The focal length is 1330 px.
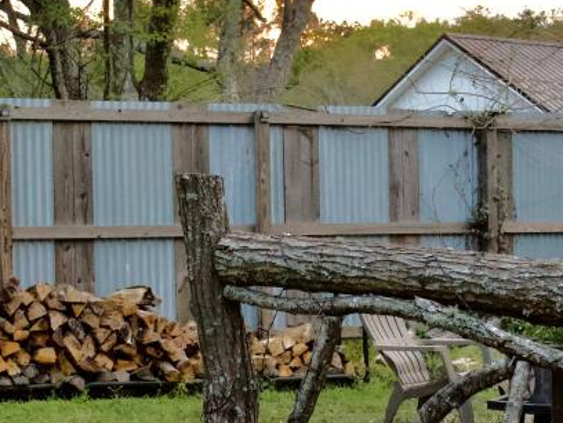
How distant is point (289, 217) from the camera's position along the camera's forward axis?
12761 millimetres

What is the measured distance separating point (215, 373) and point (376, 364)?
9.06 metres

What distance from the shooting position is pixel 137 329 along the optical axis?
437 inches

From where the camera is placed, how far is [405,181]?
13442 millimetres

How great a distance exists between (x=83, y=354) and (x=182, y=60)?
332 inches

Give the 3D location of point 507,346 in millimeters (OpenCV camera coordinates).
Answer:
(483, 287, 2827)

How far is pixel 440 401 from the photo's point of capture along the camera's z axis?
10.4ft

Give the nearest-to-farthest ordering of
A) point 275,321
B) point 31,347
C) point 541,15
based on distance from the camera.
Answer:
point 31,347
point 275,321
point 541,15

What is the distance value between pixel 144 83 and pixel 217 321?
557 inches

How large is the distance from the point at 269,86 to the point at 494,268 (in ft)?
48.4

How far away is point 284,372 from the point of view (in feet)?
37.3

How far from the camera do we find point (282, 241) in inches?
133

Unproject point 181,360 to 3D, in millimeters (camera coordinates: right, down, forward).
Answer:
(-836, 1238, 11064)

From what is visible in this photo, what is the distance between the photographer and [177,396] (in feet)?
35.5

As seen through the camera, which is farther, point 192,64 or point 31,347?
point 192,64

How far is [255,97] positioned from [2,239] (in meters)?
6.56

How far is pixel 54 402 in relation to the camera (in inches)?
400

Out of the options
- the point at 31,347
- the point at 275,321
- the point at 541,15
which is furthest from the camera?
the point at 541,15

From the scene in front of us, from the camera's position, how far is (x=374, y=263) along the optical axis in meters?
3.13

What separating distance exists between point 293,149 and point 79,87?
477 centimetres

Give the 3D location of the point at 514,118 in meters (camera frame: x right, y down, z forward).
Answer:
(2.45, -0.98, 14.14)

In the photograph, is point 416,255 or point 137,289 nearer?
point 416,255

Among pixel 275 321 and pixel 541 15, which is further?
pixel 541 15
